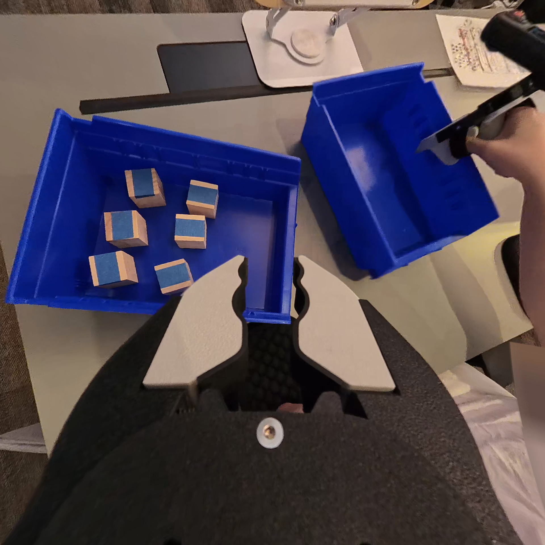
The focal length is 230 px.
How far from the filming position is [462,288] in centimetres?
44.4

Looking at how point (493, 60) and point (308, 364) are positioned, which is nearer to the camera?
point (308, 364)

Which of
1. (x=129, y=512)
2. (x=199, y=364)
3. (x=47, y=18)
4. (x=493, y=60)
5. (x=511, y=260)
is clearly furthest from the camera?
(x=493, y=60)

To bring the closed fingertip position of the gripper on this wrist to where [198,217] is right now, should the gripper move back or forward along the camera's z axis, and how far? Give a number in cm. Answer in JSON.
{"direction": "forward", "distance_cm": 17.8}

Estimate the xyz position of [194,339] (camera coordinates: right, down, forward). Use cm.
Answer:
(-2.6, 2.2, 7.5)

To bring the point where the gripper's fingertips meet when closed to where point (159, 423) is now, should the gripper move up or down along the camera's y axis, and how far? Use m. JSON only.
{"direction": "down", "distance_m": 0.041}

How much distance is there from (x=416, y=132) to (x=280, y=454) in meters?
0.536

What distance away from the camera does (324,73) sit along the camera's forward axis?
45.3 cm

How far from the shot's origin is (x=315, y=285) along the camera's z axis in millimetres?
103

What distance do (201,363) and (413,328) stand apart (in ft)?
1.461

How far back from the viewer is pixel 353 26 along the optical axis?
1.619 feet

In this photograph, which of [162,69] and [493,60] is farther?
[493,60]

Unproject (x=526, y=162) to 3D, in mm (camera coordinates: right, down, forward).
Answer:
(324, -140, 292)

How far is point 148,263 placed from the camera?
0.337m

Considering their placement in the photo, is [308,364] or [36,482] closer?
[308,364]

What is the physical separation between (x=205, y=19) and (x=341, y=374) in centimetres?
62.9

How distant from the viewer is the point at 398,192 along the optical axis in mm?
446

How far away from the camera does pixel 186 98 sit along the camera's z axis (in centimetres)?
39.0

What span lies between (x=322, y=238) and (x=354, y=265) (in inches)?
2.98

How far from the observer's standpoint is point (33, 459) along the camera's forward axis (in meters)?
0.840

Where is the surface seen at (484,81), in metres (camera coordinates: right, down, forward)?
(0.507, -0.457, 0.546)

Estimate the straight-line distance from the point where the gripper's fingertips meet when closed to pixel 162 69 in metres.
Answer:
0.458

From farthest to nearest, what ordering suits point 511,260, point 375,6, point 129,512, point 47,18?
point 511,260, point 47,18, point 375,6, point 129,512

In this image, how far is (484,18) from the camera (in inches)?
23.04

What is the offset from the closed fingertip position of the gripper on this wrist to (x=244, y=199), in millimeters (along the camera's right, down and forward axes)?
(-45, -114, 238)

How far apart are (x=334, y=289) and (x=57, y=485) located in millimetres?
95

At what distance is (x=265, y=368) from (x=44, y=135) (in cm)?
47.1
